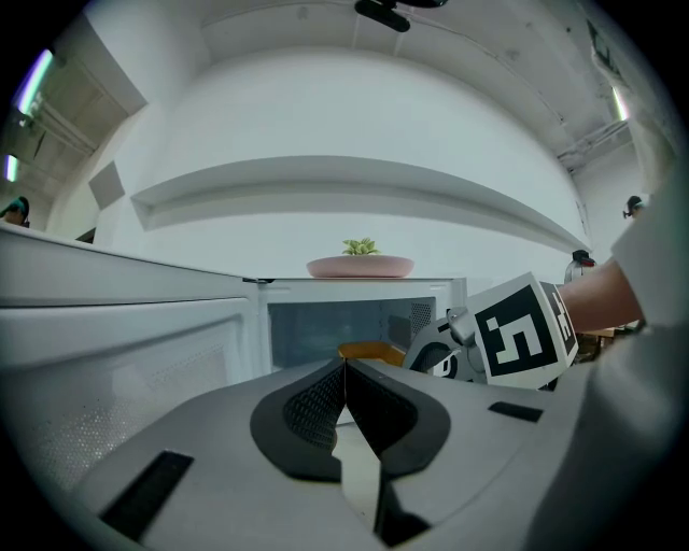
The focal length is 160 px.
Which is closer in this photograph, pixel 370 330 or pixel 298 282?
pixel 298 282

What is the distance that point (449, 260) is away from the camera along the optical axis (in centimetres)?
72.6

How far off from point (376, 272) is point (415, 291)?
0.242ft

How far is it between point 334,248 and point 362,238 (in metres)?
0.128

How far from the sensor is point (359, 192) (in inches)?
27.42

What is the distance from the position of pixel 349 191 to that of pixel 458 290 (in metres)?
0.623

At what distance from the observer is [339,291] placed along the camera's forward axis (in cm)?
23.1

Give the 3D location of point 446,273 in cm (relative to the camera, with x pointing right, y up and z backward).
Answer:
(50.1, 1.0, -71.8)

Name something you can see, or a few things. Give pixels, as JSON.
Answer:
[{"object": "container", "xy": [366, 352]}]

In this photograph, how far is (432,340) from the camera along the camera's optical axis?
0.555 feet

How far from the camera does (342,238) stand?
674mm

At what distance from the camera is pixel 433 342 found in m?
0.168

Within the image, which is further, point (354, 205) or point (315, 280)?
point (354, 205)

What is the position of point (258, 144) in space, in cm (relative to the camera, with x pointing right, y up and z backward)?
(-33.8, 52.6, -50.1)

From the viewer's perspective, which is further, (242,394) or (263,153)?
(263,153)

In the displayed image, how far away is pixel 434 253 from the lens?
28.27 inches

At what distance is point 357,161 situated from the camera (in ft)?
1.827

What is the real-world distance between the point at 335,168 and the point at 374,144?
7.37 inches
